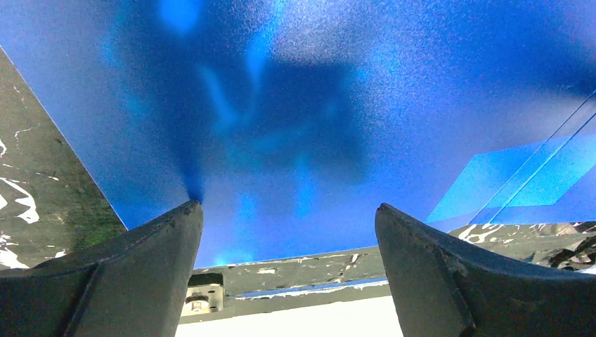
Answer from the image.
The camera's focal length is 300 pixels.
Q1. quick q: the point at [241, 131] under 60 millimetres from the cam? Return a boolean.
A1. False

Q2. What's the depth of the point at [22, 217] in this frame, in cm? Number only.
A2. 14.7

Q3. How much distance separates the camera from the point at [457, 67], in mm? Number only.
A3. 124

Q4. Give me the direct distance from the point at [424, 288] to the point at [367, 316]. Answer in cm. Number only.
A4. 33.0

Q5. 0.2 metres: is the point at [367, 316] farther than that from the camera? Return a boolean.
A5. True

